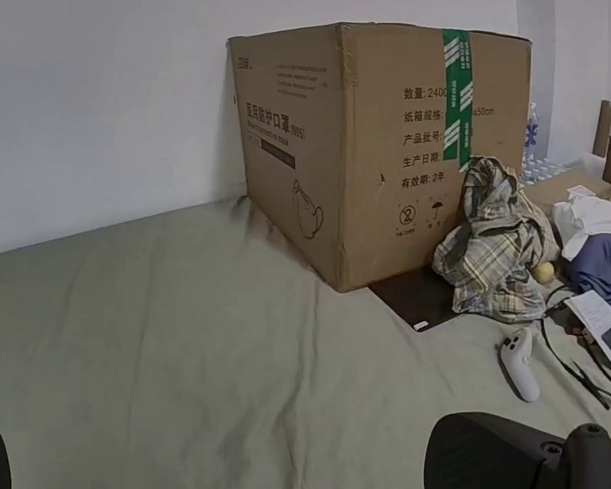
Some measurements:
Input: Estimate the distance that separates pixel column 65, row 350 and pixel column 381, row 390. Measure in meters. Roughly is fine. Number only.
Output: 0.56
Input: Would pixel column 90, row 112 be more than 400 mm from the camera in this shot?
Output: yes
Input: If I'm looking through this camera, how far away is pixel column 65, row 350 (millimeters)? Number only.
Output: 590
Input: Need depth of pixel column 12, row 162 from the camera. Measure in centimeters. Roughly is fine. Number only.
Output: 85
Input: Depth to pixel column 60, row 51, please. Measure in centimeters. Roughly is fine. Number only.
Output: 80
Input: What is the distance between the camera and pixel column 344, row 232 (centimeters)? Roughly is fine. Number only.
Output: 72
